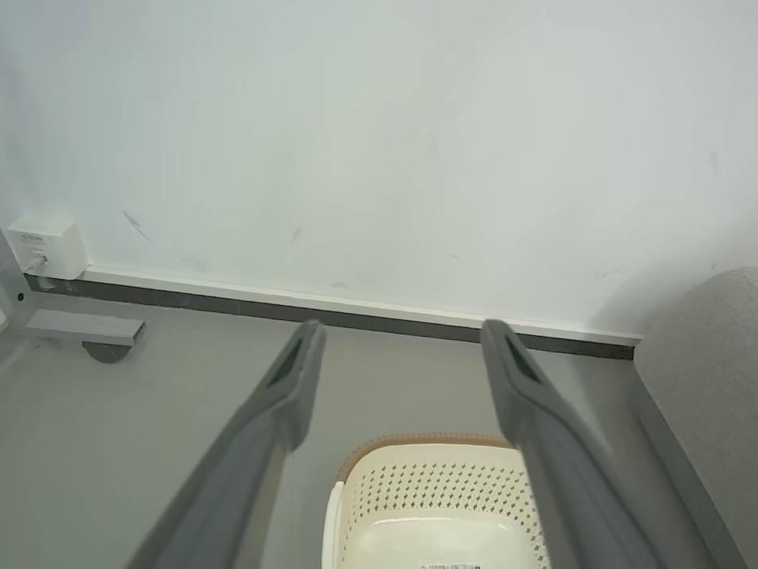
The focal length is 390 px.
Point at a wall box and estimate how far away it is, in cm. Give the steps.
Location: (46, 245)
Endpoints: (35, 215), (62, 279)
Apparent size = √((62 − 35)² + (279 − 215)²) = 69 px
True size ≈ 11.1 cm
Distance = focal length × true size ÷ apparent size = 390 × 11.1 ÷ 69 = 62.7 cm
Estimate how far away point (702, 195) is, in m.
0.614
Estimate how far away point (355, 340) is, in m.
0.762
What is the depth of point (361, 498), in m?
0.472
